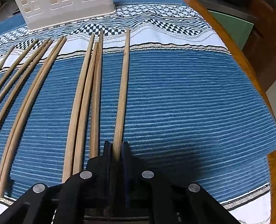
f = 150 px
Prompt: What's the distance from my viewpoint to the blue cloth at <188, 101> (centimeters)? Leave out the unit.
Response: 15

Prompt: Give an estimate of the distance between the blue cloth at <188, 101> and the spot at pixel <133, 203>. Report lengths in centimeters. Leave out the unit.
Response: 12

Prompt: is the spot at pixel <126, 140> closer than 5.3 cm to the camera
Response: No.

